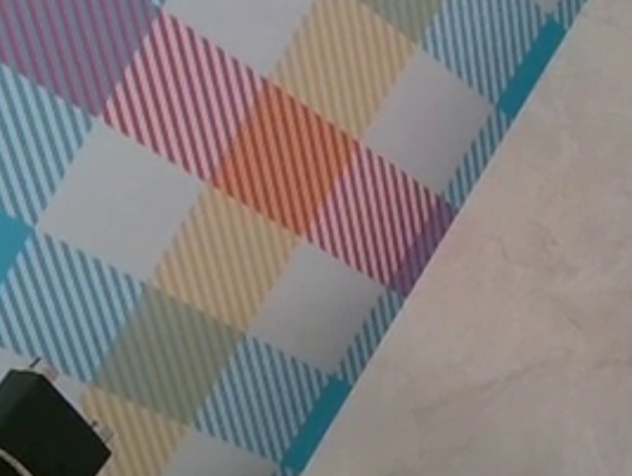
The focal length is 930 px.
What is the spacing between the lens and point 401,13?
731 millimetres

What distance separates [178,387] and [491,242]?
0.880 feet

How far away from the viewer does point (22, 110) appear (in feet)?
2.15

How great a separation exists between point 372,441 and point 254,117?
25.4cm

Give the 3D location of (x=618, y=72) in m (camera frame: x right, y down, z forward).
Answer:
(0.208, -0.113, 0.629)

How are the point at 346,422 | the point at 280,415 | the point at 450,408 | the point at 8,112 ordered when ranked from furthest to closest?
the point at 280,415
the point at 346,422
the point at 8,112
the point at 450,408

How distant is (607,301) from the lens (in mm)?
526

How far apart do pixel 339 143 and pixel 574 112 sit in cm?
18.4

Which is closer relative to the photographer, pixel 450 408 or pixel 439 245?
pixel 450 408

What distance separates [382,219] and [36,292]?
0.27 metres

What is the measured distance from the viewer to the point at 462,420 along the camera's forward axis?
1.912ft

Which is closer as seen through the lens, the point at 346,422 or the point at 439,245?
the point at 346,422

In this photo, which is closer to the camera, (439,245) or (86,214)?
(86,214)

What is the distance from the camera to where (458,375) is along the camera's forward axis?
2.005 ft

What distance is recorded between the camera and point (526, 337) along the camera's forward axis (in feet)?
1.87

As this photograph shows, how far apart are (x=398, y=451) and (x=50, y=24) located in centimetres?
36.5

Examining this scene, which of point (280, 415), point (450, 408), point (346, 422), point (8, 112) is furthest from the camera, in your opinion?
point (280, 415)

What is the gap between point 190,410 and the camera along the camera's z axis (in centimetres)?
74.3

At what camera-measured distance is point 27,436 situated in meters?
0.15

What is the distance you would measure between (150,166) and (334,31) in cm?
17.0

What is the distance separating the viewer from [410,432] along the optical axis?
62.5 cm

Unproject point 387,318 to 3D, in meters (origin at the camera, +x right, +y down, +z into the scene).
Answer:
(0.061, 0.069, 0.785)

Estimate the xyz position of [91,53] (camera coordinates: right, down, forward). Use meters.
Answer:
(-0.149, -0.122, 0.663)
